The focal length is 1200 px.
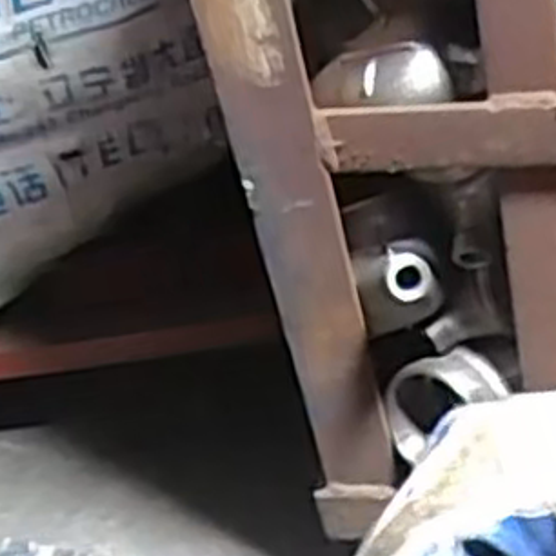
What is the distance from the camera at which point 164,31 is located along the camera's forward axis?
3.159ft

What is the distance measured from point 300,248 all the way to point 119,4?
1.026 ft

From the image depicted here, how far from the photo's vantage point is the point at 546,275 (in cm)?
69.4

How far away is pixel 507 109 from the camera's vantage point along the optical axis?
2.031 feet

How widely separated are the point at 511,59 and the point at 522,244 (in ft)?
0.41

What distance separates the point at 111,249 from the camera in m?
1.08

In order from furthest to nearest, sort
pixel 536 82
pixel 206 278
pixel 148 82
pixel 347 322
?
1. pixel 206 278
2. pixel 148 82
3. pixel 347 322
4. pixel 536 82

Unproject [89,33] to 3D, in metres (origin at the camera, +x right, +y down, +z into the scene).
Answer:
(-0.142, -0.185, 0.915)

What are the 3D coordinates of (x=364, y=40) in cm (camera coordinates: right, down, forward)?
(4.9, -13.5, 67.4)

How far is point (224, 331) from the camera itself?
102.6 cm

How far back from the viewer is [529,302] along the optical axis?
28.05 inches

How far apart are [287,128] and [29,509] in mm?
566

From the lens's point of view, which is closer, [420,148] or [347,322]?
[420,148]

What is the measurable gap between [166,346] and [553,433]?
768 millimetres

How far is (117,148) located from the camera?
102.3 centimetres

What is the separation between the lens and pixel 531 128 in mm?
621

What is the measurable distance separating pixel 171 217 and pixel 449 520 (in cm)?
83.7

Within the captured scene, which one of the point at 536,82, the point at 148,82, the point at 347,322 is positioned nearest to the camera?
the point at 536,82

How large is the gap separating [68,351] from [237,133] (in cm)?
43.5

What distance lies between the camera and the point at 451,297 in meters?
0.77

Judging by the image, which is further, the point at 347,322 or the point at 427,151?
the point at 347,322

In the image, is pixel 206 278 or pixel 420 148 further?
pixel 206 278

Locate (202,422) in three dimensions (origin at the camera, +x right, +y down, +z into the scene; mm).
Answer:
(-68, 132, 1147)
